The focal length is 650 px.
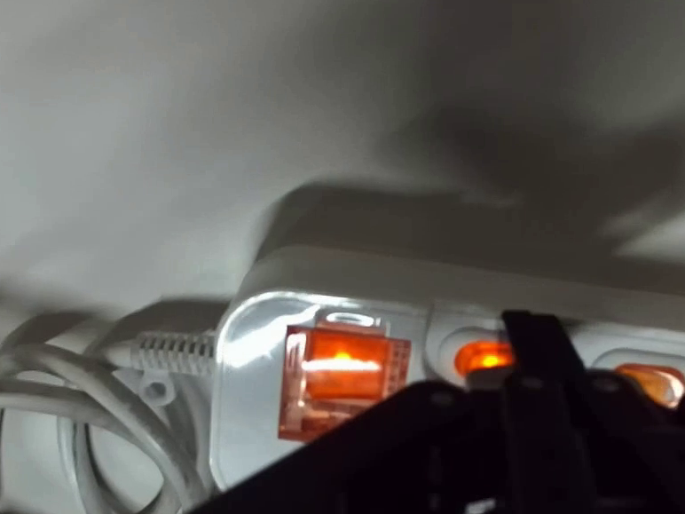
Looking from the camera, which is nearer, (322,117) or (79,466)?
(322,117)

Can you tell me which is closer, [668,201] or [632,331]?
[632,331]

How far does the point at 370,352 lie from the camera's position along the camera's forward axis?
0.165 m

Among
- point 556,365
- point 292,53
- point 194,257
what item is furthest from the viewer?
point 194,257

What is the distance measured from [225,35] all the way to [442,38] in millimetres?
58

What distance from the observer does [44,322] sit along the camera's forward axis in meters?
0.216

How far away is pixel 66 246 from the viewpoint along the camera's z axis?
207mm

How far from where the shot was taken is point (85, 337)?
21.6 centimetres

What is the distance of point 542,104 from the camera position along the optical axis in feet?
0.590

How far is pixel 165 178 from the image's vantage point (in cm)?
19.7

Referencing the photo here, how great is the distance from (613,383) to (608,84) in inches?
3.66

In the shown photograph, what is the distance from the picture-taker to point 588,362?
0.530 feet

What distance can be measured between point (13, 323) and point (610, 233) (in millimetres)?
188

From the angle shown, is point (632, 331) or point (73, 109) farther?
point (73, 109)

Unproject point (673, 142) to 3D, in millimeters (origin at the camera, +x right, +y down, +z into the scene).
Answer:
(95, -33, 180)

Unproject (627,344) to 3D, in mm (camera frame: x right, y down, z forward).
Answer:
(72, 22, 158)

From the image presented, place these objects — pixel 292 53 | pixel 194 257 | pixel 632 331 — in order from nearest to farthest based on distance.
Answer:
pixel 632 331
pixel 292 53
pixel 194 257

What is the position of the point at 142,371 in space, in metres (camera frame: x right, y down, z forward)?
(-0.058, 0.034, 0.199)

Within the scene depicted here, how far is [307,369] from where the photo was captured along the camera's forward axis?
16.8 centimetres

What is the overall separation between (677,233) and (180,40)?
0.502 ft

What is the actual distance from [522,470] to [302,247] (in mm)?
103

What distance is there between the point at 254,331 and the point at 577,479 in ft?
0.320

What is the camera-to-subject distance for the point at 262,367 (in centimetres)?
16.9
